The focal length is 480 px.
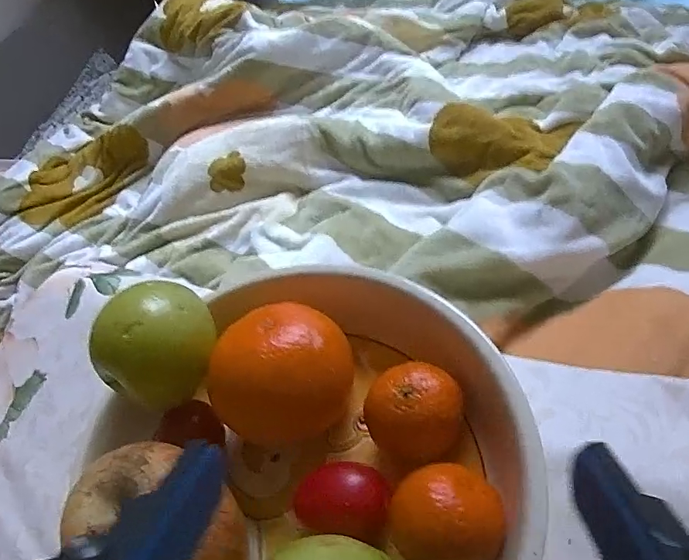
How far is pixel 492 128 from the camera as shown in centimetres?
51.4

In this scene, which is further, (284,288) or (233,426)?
(284,288)

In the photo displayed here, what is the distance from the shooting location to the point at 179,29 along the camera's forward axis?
0.910 metres

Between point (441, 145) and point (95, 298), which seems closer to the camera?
point (95, 298)

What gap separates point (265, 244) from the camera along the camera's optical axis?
22.85 inches

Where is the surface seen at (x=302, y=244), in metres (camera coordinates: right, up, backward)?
(-0.048, 0.041, -0.549)

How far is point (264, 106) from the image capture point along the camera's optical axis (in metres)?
0.786

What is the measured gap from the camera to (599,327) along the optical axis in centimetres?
33.6

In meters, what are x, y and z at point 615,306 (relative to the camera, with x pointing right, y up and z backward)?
(0.222, -0.019, -0.347)

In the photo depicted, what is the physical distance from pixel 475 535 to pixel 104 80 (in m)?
1.431

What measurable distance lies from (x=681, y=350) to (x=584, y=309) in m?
0.095

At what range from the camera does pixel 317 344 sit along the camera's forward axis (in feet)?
0.562

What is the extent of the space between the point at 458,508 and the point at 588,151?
0.420 metres

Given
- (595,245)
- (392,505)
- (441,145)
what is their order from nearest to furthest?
(392,505) → (595,245) → (441,145)

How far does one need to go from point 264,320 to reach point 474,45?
0.794 meters

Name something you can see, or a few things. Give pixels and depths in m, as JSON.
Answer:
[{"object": "small tangerine", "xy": [415, 411], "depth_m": 0.151}, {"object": "bruised yellow apple", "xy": [99, 489], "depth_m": 0.139}, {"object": "white bowl", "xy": [516, 411], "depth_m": 0.138}, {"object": "red fruit", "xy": [342, 501], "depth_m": 0.145}]

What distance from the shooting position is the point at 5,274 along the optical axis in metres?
0.805

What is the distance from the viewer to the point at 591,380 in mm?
189
